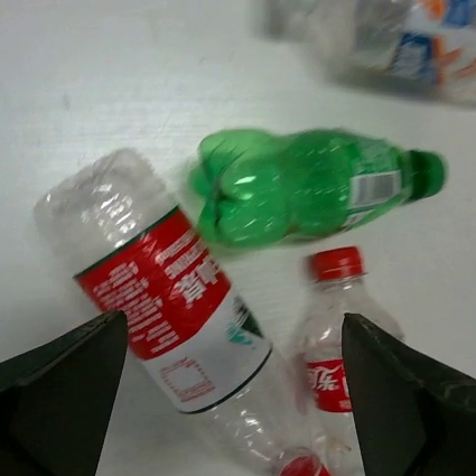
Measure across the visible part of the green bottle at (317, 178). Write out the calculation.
Actual span: about 5.8 cm
Endpoints: (317, 129), (317, 239)
Apparent span = 239 - 129 = 110 px
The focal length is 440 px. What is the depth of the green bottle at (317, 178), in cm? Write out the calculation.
Distance = focal length * actual span / apparent span = 440 * 5.8 / 110 = 23.2 cm
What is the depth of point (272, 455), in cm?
24.1
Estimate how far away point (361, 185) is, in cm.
22.2
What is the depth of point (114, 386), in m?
0.141
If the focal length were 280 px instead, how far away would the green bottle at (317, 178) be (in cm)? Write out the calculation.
Distance = focal length * actual span / apparent span = 280 * 5.8 / 110 = 14.8 cm
